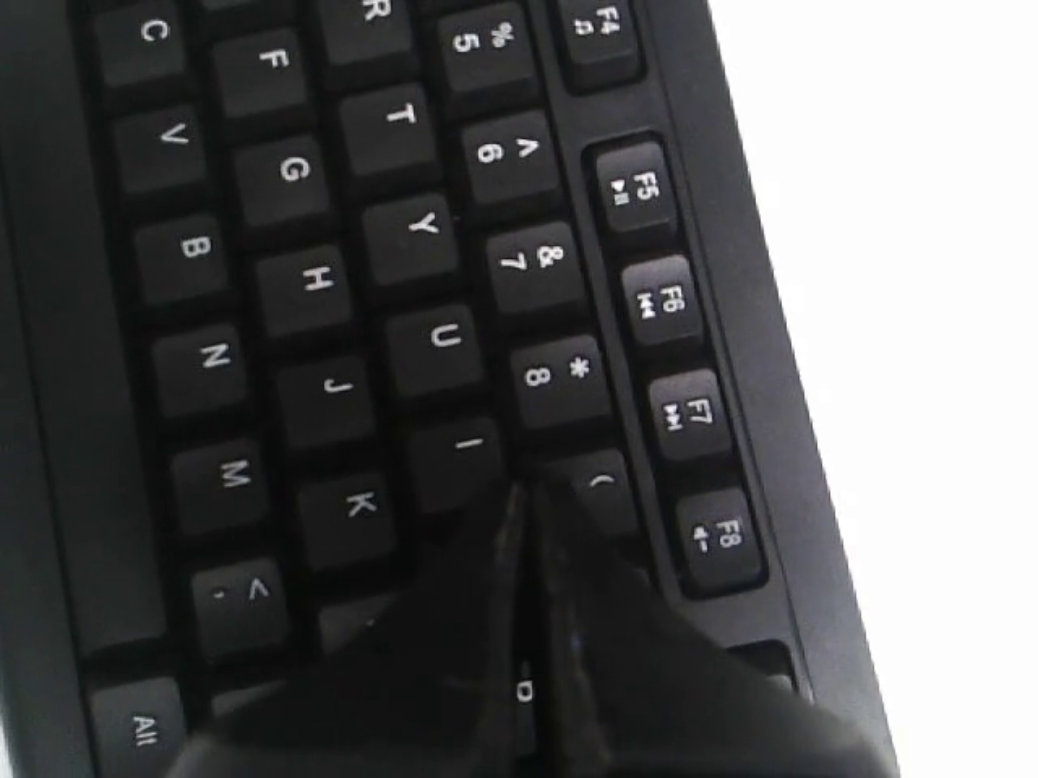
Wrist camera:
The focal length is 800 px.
What gripper opening do I need for the key @ x=304, y=294 (mm)? Just the number.
14
Range to the key @ x=304, y=294 (mm)? Just the number.
131
